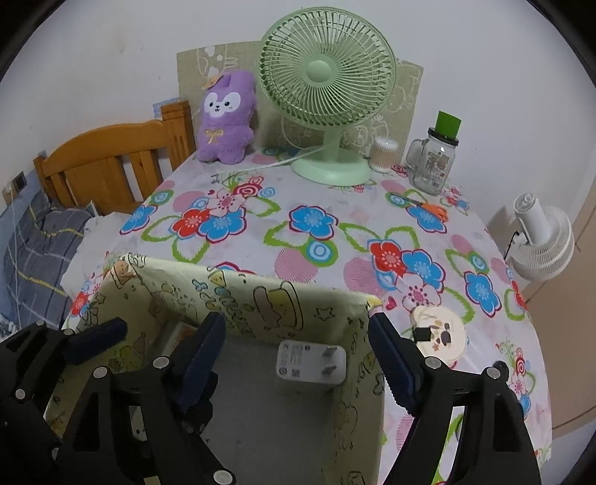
- estimated 3D distance, the white plug adapter near 311,361 to the purple plush toy near 225,119: 46.0 cm.
- depth to the yellow cartoon-print box near 261,302: 14.6 cm.
- the cotton-swab tub near 386,153 vs the green desk fan near 328,93 closest: The green desk fan.
- the white plug adapter near 311,361 distance from lens: 13.7 cm.
- distance from camera to the round cartoon tin near 443,336: 20.3 cm.
- Euclidean distance pixel 151,326 to the green desk fan near 328,93: 35.8 cm.
- camera depth of the purple plush toy near 225,119: 39.7 cm.
